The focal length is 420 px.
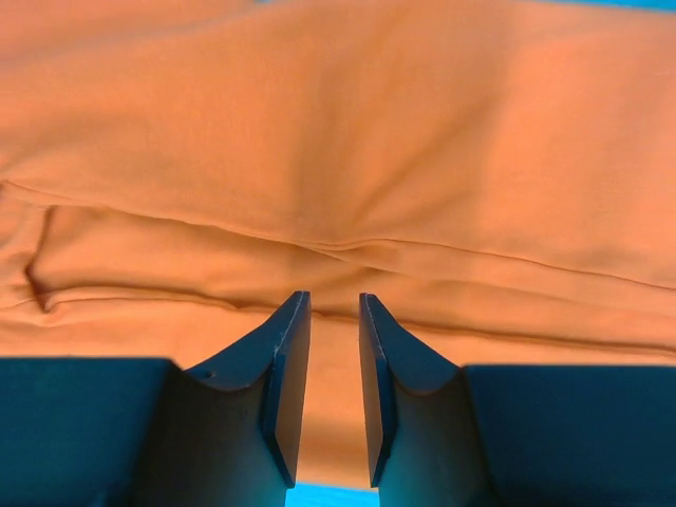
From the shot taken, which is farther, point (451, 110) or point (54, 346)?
point (54, 346)

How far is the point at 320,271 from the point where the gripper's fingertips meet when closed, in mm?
43

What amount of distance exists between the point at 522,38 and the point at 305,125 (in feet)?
0.306

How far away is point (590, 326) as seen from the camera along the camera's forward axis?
0.192m

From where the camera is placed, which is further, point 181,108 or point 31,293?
point 31,293

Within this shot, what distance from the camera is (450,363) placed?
0.275 ft

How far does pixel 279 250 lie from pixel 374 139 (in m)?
0.065

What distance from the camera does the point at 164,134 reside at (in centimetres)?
17.9

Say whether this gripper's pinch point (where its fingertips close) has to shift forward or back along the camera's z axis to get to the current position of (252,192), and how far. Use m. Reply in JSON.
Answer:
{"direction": "forward", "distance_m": 0.035}

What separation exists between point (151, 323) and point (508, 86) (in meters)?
0.194

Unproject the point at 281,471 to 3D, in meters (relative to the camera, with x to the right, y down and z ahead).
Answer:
(-0.013, 0.050, 0.094)

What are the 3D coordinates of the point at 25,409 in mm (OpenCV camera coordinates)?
(-24, 12, 32)

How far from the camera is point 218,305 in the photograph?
0.646 feet

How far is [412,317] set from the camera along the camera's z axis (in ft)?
0.638

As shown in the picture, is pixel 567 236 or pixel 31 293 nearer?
pixel 567 236

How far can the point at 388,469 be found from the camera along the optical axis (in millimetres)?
79

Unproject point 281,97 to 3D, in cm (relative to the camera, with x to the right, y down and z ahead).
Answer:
(-2.4, -6.5, 17.4)

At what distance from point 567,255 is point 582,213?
0.062 ft

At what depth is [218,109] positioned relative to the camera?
176mm

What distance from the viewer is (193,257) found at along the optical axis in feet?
0.632

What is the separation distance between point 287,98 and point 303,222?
0.053m

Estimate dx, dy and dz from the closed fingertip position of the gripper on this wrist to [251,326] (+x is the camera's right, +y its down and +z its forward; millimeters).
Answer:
(-39, 17, 49)

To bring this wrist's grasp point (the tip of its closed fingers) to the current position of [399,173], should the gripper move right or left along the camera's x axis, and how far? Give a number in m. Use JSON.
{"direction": "right", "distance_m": 0.029}

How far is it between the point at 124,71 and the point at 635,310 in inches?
9.86

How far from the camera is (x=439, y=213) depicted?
0.594 feet
